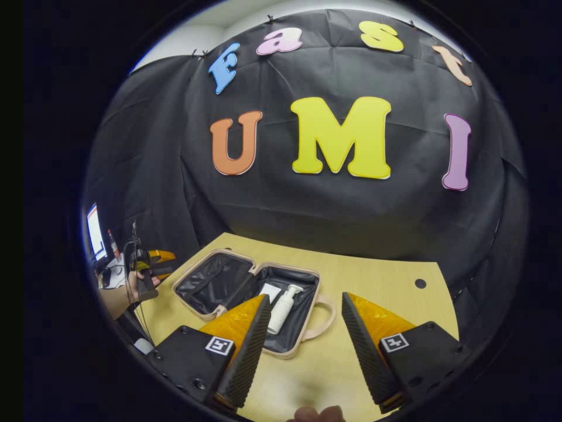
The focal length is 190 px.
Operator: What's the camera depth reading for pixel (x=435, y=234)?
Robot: 0.580 meters
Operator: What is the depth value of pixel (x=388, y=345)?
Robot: 0.055 meters
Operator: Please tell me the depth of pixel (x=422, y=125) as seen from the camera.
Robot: 0.477 meters
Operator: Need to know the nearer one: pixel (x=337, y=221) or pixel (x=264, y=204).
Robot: Pixel (x=337, y=221)
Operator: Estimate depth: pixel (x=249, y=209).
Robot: 0.897 meters
